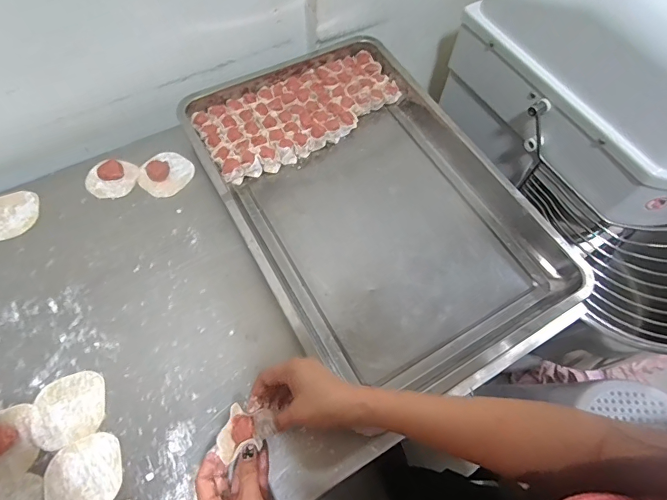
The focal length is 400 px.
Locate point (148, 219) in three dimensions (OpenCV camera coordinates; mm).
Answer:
(-281, -46, 614)

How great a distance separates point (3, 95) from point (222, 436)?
0.588 m

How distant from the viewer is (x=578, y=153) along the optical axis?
67.7 cm

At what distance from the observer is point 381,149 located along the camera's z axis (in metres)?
0.697

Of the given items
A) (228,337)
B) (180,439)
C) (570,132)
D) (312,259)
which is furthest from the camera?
(570,132)

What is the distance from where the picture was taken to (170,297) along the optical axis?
0.559 meters

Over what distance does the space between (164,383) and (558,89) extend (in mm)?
736

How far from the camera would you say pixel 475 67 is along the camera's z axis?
31.15 inches

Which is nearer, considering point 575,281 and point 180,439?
point 180,439

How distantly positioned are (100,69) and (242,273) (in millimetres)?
415

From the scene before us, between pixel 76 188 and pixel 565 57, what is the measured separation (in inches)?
31.92

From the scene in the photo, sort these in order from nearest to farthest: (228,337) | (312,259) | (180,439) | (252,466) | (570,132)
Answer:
(252,466), (180,439), (228,337), (312,259), (570,132)

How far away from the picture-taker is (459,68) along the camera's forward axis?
834mm

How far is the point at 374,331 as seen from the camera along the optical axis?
54.5 centimetres

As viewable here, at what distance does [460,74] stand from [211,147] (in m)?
0.539

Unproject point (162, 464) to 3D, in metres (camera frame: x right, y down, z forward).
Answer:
(-0.196, 0.247, 0.467)

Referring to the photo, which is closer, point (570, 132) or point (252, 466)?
point (252, 466)

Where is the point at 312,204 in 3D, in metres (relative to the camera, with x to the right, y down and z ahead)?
(-0.034, -0.071, 0.634)

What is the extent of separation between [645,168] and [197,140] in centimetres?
66.9

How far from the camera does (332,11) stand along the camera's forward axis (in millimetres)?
696

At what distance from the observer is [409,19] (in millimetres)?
809

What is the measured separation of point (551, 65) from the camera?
27.06 inches

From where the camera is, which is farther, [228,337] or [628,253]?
[628,253]
